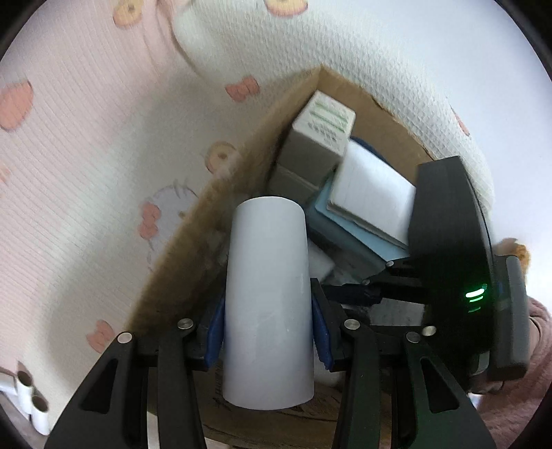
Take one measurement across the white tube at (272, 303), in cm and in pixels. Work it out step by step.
Physical size ≈ 4.1 cm
Opposite edges: (225, 303), (311, 303)
Apparent size = 311 − 225 = 86 px
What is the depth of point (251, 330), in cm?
8.5
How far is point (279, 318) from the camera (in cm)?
8.8
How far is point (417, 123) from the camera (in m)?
0.17
